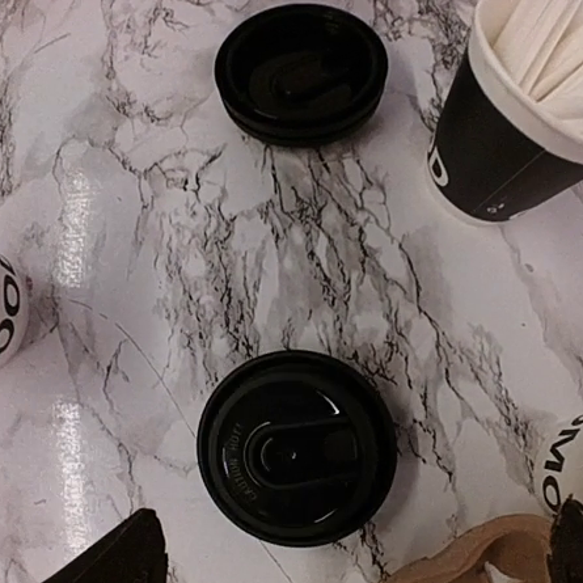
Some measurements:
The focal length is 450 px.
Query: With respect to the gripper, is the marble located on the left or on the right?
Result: left
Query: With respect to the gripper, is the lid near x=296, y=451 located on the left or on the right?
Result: left
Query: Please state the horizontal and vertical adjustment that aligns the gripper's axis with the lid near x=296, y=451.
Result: left 0.024 metres, then down 0.041 metres
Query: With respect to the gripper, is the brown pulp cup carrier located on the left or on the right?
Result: right
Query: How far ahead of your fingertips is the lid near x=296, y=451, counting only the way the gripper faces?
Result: about 0.073 metres
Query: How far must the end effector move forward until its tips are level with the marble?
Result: about 0.144 metres
